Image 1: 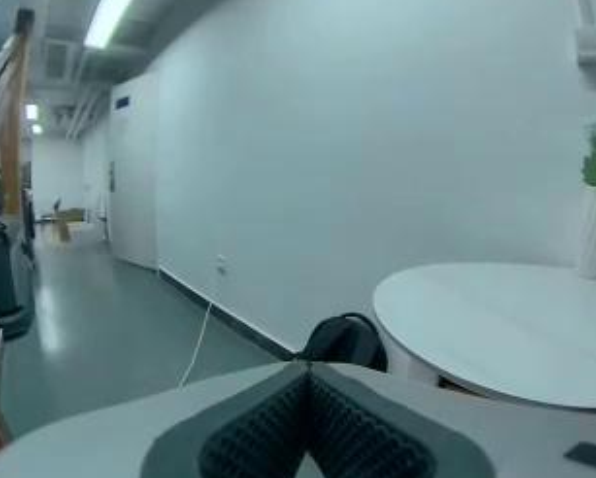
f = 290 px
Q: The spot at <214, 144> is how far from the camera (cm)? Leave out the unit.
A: 178
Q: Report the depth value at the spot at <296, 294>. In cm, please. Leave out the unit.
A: 141
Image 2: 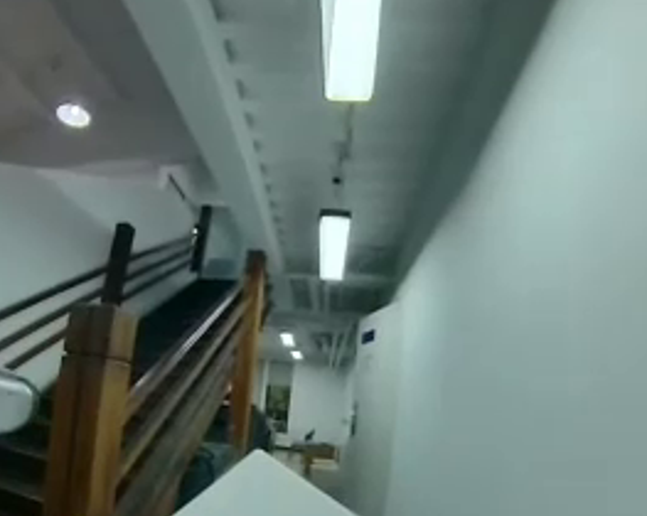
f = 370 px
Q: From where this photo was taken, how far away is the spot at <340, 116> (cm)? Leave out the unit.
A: 205
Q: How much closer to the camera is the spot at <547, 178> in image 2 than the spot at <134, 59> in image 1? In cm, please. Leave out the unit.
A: 179
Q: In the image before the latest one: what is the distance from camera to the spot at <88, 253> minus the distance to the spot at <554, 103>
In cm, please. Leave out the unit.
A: 279
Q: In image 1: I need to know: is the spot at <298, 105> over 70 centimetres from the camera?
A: yes
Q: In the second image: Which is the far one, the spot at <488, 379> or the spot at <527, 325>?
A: spot at <488, 379>
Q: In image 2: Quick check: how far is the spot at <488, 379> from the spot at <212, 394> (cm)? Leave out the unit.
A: 176
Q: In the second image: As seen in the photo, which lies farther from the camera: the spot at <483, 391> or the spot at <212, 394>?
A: spot at <212, 394>
